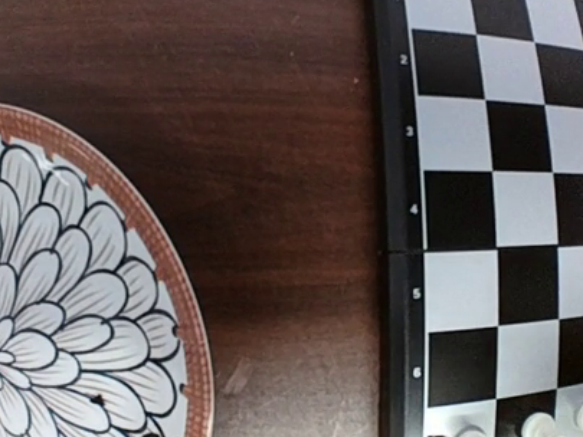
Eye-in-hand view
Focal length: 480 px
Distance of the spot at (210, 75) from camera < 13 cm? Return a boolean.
false

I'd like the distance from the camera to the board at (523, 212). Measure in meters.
0.19 m

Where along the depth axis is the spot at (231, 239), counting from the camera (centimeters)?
20 cm

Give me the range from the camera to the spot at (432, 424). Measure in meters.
0.18 m

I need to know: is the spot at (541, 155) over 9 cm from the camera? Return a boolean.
true

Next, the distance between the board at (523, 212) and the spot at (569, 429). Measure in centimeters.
10 cm

